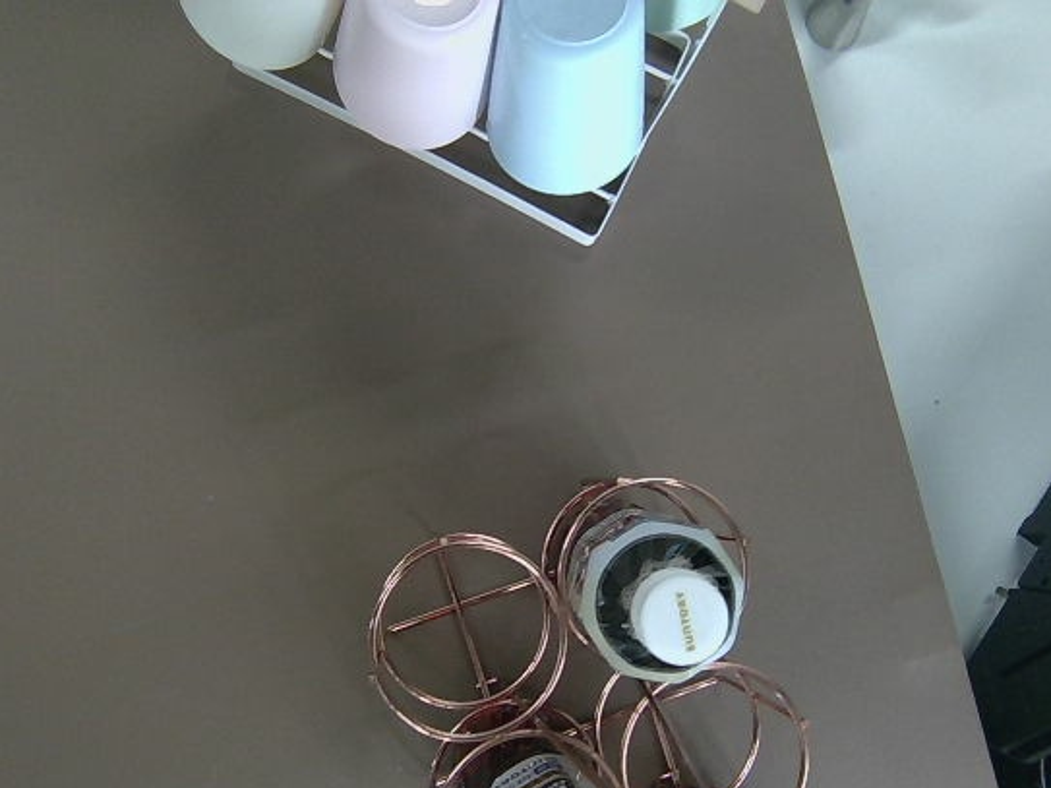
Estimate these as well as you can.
Query: Does the width of the bottle cap at x=680, y=614 exceed 0.64 inches?
Result: Yes
Query: For this image, determine the depth of the bottle cap at x=680, y=614. I need it in inches. A rough figure will do.
Result: Looks like 12 inches.
